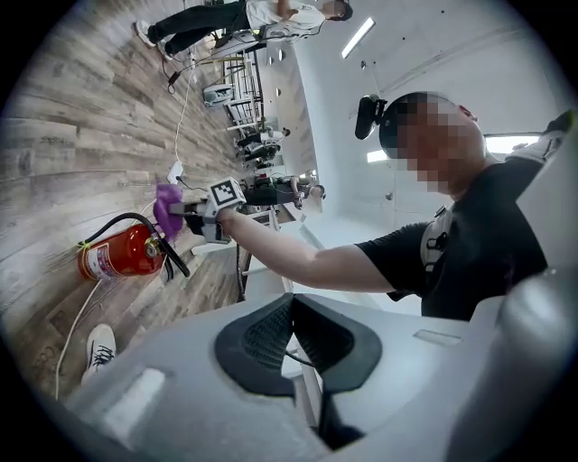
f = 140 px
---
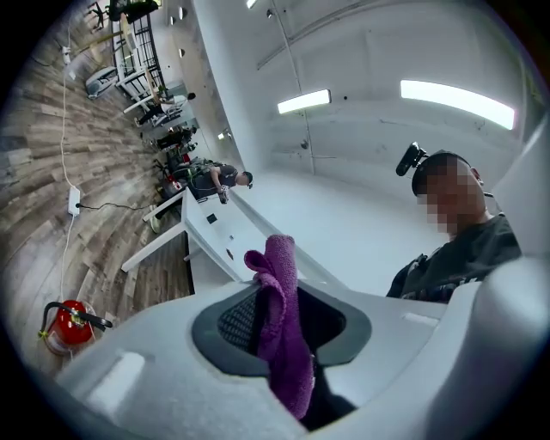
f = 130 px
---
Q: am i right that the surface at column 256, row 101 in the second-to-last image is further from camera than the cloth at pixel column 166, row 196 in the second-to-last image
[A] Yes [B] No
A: A
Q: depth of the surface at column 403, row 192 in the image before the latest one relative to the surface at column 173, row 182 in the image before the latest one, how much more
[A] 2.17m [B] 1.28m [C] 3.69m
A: B
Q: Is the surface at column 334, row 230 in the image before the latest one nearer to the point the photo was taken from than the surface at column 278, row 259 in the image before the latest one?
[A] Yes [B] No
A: B
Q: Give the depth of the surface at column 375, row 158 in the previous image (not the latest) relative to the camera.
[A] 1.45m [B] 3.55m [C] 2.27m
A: C
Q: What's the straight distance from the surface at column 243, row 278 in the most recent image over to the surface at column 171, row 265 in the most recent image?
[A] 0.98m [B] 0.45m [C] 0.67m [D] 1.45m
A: A
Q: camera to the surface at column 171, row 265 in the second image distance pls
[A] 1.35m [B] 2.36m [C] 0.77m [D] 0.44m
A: A
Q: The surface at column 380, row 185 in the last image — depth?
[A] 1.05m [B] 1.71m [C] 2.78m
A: B
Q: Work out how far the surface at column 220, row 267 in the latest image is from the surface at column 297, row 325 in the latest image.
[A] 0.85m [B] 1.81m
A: B
